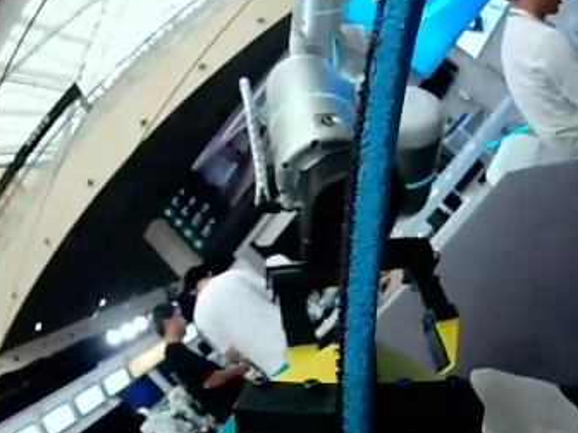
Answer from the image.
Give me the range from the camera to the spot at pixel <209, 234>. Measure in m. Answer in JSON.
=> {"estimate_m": 6.47}
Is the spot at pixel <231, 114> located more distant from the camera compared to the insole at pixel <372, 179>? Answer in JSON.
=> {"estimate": true}
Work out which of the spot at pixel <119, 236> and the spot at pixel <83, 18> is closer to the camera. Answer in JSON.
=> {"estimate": "spot at pixel <83, 18>"}
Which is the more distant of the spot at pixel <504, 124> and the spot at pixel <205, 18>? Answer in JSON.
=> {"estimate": "spot at pixel <205, 18>"}
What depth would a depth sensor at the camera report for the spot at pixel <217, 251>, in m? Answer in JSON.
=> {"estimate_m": 6.50}
